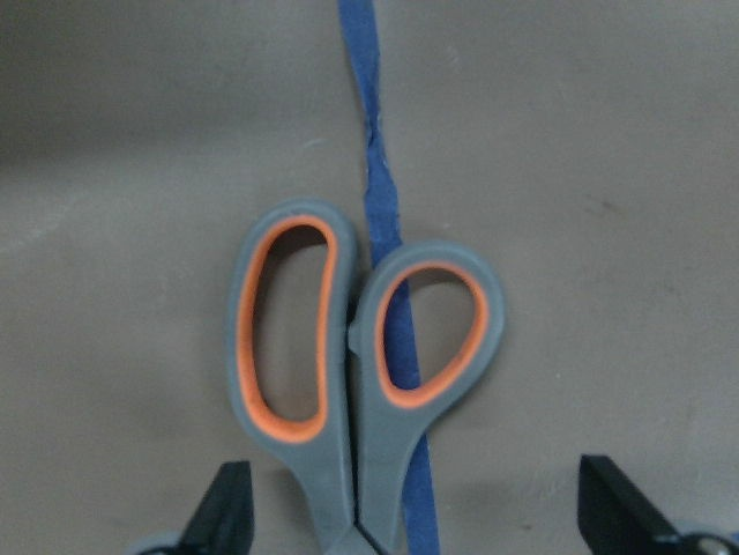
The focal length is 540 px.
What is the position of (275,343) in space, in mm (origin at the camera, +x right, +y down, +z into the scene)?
(-28, 19, 157)

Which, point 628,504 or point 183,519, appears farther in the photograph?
point 183,519

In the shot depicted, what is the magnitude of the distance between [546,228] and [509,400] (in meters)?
0.05

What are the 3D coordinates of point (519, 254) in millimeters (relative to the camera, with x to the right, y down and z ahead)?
(43, -7, 157)

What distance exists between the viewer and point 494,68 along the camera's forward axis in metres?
0.15

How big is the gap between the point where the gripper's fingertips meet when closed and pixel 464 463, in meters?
0.02

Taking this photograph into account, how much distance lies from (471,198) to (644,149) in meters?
0.05

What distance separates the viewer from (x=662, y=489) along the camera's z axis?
0.17 metres

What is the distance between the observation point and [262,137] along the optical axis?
0.15 meters

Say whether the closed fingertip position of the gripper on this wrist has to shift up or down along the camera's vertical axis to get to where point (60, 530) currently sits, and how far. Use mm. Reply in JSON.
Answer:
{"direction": "down", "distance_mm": 19}

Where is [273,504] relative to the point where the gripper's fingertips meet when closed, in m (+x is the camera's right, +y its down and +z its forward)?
(-0.042, 0.011, 0.003)

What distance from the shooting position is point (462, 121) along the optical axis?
152mm

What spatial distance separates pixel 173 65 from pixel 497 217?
3.94 inches

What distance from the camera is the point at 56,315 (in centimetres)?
15.4

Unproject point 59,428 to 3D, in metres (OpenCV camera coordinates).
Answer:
(-0.092, 0.044, 0.158)

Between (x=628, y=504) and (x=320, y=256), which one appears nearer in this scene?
(x=628, y=504)

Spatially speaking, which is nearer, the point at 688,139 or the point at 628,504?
the point at 628,504

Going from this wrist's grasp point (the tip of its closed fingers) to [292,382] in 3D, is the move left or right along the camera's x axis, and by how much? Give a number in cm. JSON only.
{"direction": "left", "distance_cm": 3.5}

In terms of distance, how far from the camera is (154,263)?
15.4cm

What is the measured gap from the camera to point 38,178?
15.0cm

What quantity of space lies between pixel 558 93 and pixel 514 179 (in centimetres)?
2.7

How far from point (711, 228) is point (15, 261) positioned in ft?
0.66

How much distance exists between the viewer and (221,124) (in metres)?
0.15

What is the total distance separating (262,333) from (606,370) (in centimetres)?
10.3

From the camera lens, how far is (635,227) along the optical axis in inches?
6.19
